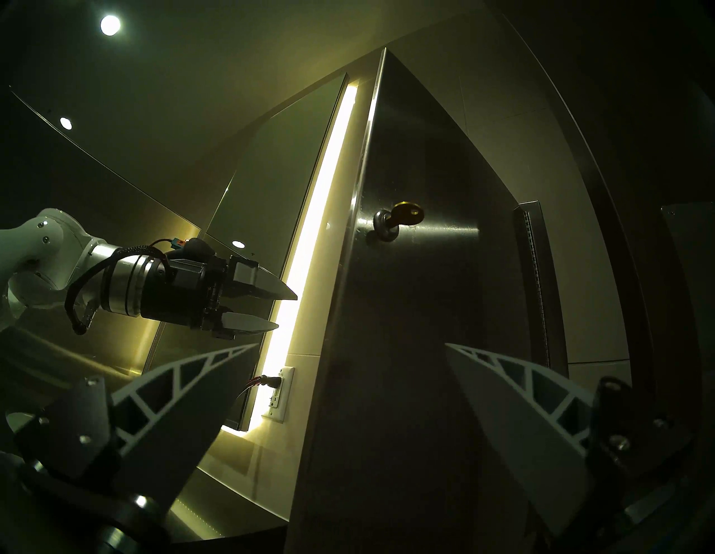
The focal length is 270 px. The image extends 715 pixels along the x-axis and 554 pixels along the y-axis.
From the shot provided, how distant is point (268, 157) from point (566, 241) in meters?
1.13

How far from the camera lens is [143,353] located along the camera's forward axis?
1.02m

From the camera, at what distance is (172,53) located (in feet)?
4.27

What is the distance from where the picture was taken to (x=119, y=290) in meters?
0.25

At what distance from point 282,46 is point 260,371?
1.61 meters

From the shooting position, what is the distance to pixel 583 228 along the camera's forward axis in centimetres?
42.3

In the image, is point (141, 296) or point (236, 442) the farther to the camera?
point (236, 442)

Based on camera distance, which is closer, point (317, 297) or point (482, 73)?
point (317, 297)

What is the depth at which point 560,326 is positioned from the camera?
37.9 cm

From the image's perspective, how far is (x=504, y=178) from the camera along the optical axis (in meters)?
0.55

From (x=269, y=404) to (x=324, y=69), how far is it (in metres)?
1.64

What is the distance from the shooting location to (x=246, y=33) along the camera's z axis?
1234mm

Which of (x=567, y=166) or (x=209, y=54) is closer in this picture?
(x=567, y=166)

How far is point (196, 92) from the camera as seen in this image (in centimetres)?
152.3

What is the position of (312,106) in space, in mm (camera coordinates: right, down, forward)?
(-179, -759, 1165)

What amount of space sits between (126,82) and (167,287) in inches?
85.91

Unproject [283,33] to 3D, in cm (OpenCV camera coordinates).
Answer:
(-36.4, -126.5, 123.2)
